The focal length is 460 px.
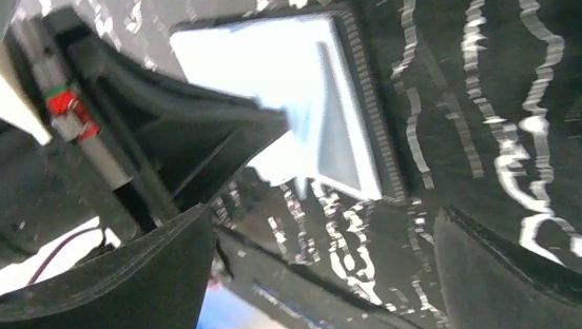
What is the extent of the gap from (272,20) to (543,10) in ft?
0.415

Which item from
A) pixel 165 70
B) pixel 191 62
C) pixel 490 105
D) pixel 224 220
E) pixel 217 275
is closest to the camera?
pixel 490 105

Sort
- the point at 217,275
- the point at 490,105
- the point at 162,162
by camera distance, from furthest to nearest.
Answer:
1. the point at 217,275
2. the point at 162,162
3. the point at 490,105

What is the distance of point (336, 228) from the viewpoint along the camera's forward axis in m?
0.304

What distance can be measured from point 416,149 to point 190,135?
0.107 metres

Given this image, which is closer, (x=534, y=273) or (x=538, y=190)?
(x=534, y=273)

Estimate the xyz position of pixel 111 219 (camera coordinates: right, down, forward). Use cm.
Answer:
(-7.1, 2.2, 18.9)

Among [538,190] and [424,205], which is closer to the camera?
[538,190]

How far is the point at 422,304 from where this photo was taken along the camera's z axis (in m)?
0.285

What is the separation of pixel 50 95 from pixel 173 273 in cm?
8.3

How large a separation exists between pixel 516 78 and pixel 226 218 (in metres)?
0.341

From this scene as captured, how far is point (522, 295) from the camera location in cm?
7.8

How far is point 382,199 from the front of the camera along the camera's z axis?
0.817ft

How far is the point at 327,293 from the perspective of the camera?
0.389 m

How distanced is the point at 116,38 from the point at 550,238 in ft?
1.130

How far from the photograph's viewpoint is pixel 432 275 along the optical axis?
25.9cm

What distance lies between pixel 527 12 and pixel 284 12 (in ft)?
0.375

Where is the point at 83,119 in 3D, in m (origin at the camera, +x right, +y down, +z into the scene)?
(-0.071, -0.015, 0.162)

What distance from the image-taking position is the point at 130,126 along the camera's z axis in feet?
0.625

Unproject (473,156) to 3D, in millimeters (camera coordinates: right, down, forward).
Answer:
(76, -3, 185)

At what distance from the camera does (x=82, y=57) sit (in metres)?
0.163

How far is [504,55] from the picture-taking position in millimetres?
150

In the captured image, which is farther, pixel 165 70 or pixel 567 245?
pixel 165 70
